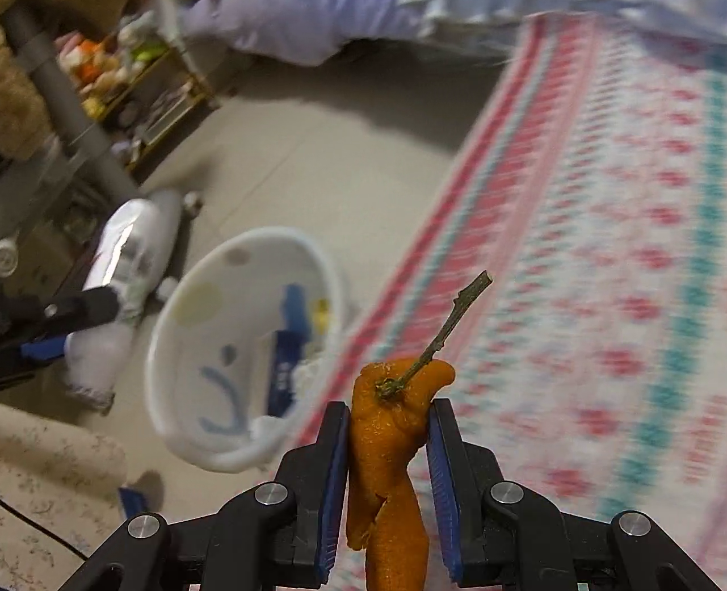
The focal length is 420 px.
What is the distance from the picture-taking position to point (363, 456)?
0.300 ft

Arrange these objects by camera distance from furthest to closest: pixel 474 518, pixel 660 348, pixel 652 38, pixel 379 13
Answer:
pixel 379 13, pixel 652 38, pixel 660 348, pixel 474 518

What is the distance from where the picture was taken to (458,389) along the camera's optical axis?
7.25 inches

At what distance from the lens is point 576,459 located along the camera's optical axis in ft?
0.47

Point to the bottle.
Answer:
(126, 258)

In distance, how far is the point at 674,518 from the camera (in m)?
0.11

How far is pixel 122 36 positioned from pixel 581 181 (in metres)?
1.54

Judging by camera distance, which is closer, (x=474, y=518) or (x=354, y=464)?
(x=474, y=518)

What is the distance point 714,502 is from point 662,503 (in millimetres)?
24

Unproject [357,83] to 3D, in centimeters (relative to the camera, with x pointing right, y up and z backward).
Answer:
(-2.2, 56.2, -102.7)

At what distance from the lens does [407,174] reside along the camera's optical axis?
75.7cm

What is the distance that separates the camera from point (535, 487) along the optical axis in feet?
0.48

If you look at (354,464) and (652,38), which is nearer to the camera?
(354,464)

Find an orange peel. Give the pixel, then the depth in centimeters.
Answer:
(390, 457), 9.0 centimeters

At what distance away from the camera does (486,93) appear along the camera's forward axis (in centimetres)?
78.2

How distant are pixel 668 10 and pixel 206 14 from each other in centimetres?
134.0

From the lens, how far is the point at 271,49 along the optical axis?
3.317 ft

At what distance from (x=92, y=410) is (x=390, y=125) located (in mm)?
973

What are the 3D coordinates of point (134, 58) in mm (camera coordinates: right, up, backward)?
(-821, 827, -1158)
